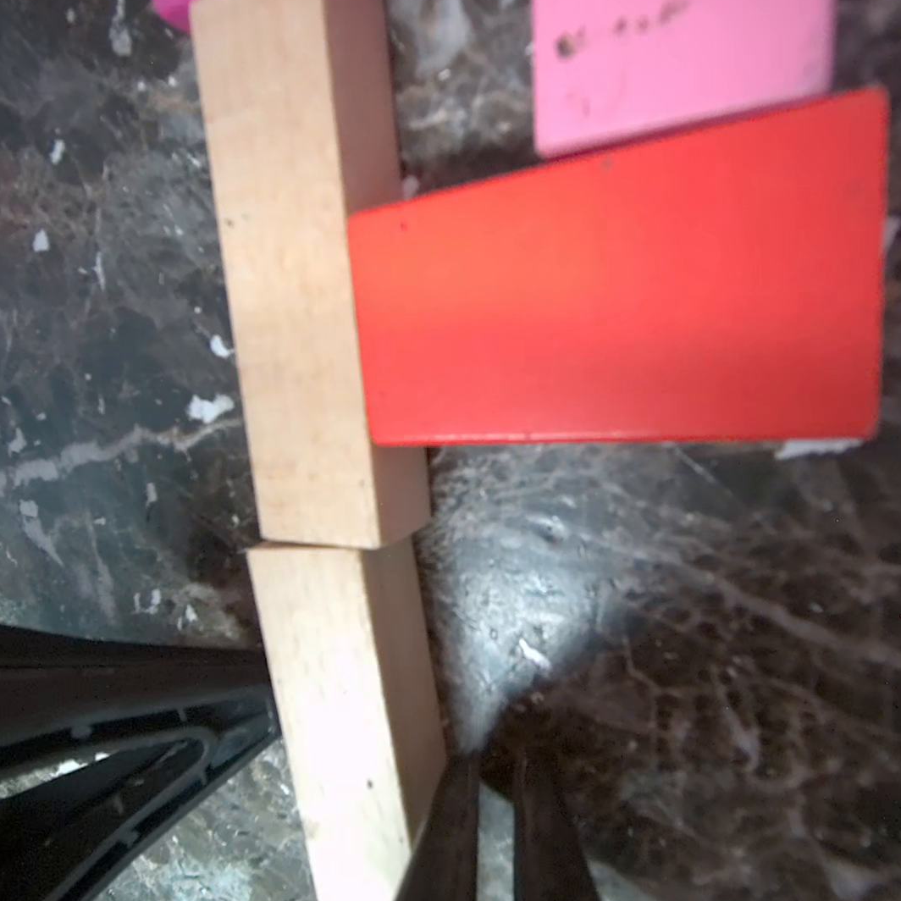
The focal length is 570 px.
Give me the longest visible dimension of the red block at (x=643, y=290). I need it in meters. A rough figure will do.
0.06
